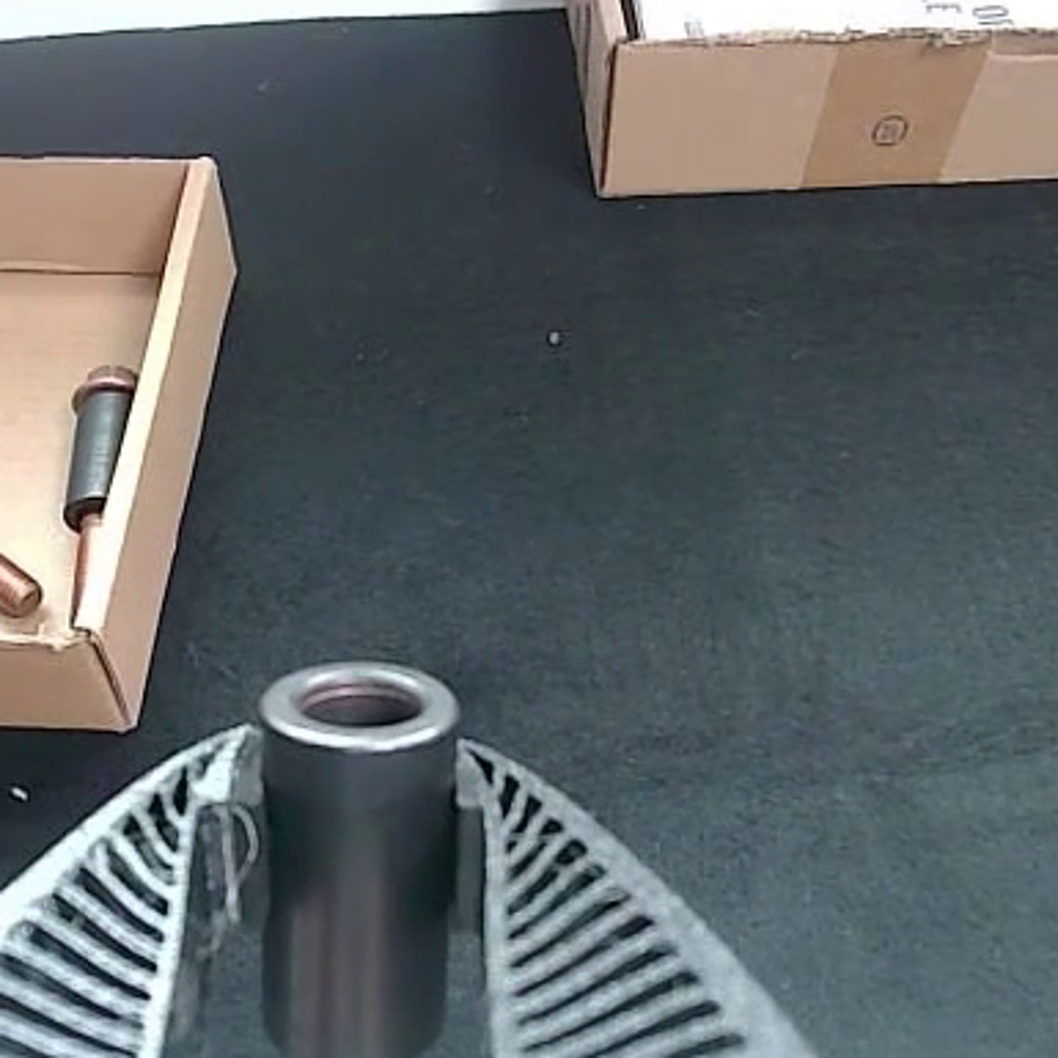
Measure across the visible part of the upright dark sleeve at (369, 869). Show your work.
Real span ≈ 1.9 cm
Edge pixels: (267, 869), (457, 869)
Apparent span = 457 − 267 = 190 px
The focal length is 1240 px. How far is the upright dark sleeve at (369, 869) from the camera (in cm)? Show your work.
Distance from the camera = focal length × real span / apparent span = 1240 × 1.9 / 190 = 12.4 cm
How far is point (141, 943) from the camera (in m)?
0.098
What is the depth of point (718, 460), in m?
0.323
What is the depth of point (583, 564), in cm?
30.6
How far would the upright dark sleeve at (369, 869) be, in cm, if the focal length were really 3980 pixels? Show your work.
Distance from the camera = focal length × real span / apparent span = 3980 × 1.9 / 190 = 39.8 cm
